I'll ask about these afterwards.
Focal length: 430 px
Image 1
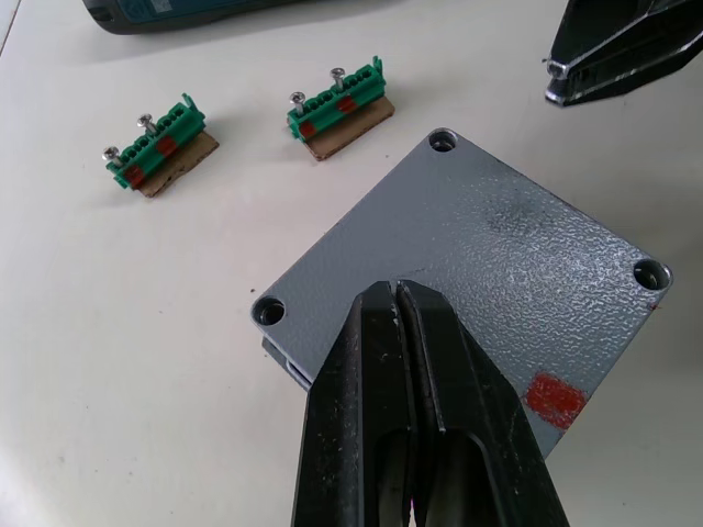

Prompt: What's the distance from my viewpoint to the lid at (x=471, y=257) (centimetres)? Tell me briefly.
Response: 11.0 cm, roughly.

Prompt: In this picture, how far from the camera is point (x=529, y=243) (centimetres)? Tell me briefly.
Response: About 10.9 cm.

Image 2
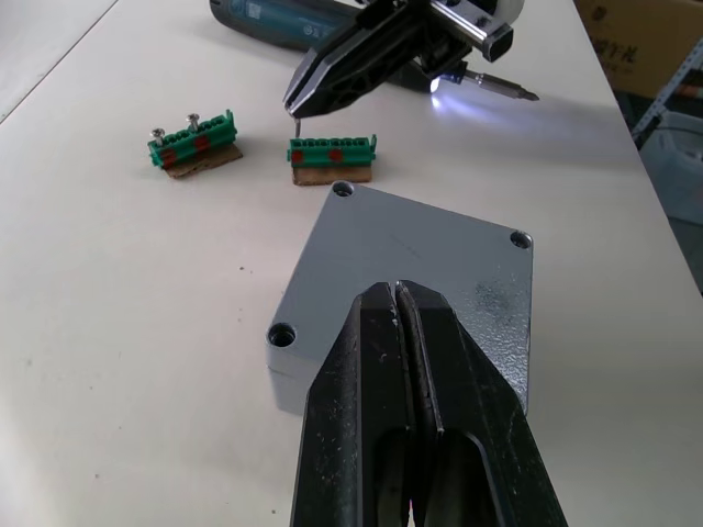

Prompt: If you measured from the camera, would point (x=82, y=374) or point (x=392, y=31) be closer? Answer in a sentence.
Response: Point (x=82, y=374) is nearer the lens.

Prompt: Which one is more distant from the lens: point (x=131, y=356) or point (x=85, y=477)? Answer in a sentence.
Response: I'd go with point (x=131, y=356).

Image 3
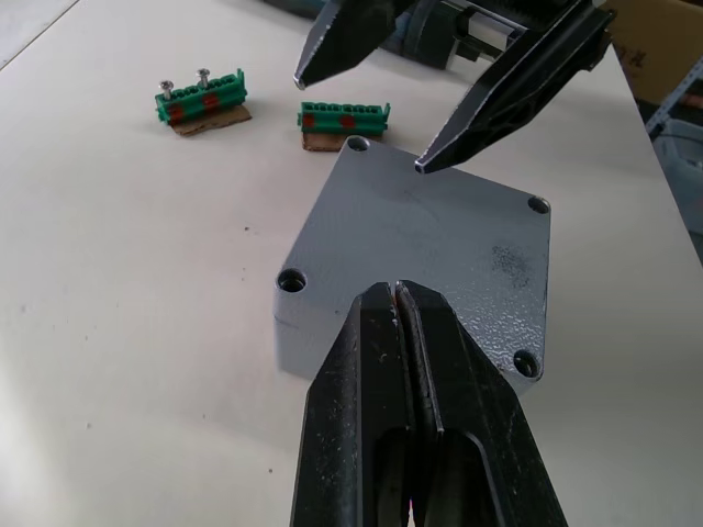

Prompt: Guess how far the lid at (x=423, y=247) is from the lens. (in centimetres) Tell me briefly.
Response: 13.4 cm or so.

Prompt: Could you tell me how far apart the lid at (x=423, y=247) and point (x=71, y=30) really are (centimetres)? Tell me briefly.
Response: Somewhere around 26.9 cm.

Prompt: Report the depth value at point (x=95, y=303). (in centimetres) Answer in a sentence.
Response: I'd say 16.5 cm.

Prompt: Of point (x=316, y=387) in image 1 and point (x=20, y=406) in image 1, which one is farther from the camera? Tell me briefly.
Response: Point (x=20, y=406) in image 1, by depth.

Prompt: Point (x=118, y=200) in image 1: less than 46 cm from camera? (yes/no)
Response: yes

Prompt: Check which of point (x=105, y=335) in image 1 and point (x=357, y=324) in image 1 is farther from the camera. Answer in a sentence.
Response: Point (x=105, y=335) in image 1 is further.

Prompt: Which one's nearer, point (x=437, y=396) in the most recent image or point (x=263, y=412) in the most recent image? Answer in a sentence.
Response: Pretty sure it's point (x=437, y=396) in the most recent image.

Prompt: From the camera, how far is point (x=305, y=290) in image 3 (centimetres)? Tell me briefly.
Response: Estimated at 11.8 cm.

